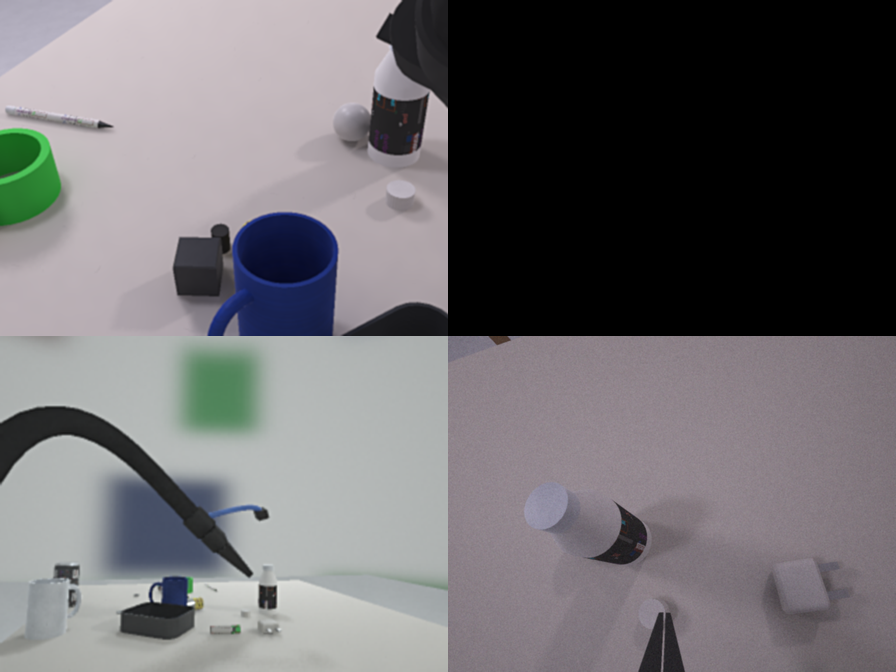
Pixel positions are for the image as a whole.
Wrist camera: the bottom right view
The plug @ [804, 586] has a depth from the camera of 202mm.
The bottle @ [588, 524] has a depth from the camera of 168mm.
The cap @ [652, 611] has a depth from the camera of 230mm.
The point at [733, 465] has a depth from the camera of 272mm.
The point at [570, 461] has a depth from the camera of 325mm.
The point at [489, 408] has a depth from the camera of 394mm.
